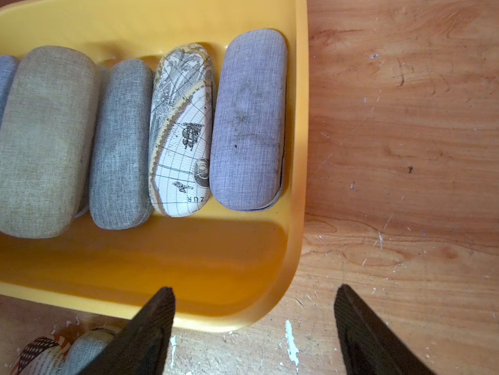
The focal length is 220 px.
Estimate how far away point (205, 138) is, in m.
0.193
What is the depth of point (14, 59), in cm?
22.6
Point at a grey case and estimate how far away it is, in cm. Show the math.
Location: (248, 136)
Edges: (243, 211), (253, 31)
Size in the image = √((253 - 243)² + (211 - 31)²) = 180 px
Actual size ≈ 15.3 cm
Distance = focal length · actual size / size in the image = 220 · 15.3 / 180 = 18.7 cm
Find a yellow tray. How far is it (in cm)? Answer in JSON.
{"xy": [226, 256], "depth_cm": 20.0}
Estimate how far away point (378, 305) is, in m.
0.168
